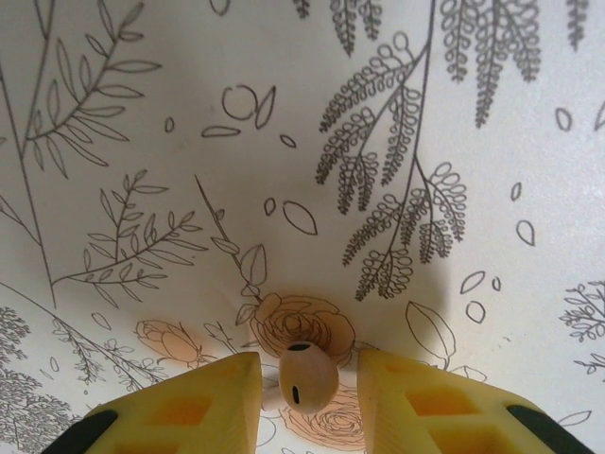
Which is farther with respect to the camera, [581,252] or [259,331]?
[259,331]

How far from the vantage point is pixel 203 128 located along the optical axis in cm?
6.3

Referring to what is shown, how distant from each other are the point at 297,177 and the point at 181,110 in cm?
2.3

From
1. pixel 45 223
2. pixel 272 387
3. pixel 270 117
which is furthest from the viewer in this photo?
pixel 272 387

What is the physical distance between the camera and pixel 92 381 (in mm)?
126

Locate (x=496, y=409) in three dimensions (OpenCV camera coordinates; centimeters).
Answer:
(3.2, 3.1, 6.2)

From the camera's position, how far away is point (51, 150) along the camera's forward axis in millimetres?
72

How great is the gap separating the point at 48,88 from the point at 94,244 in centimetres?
3.6

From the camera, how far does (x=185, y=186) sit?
7.1 cm

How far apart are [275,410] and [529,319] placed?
0.079 meters

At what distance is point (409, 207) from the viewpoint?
6.6 centimetres

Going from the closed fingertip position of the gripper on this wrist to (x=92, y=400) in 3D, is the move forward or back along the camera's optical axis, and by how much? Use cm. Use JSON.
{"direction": "forward", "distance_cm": 4.1}

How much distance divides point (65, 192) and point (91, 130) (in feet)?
0.059

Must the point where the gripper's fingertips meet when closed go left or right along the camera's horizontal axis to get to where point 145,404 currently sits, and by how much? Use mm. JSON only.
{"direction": "left", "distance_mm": 30}

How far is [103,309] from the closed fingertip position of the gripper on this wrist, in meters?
0.058

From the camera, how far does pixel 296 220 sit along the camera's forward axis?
7.1 cm

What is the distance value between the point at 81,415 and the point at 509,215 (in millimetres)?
166

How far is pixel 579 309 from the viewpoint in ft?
0.238

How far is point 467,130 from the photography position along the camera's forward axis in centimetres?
5.6

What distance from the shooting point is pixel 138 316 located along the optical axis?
9.9 centimetres

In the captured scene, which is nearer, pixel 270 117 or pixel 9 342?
pixel 270 117

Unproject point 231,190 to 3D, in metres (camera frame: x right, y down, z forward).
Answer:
(-0.014, -0.007, 0.070)

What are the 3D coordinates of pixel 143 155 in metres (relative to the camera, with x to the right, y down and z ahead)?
(-0.030, -0.013, 0.069)

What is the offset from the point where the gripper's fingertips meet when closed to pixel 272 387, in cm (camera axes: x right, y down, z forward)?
(-1.1, 1.1, 1.5)

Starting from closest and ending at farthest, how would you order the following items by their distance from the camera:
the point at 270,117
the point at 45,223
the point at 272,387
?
the point at 270,117 → the point at 45,223 → the point at 272,387

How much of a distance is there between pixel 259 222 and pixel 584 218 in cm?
5.7

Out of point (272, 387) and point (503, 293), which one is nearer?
point (503, 293)
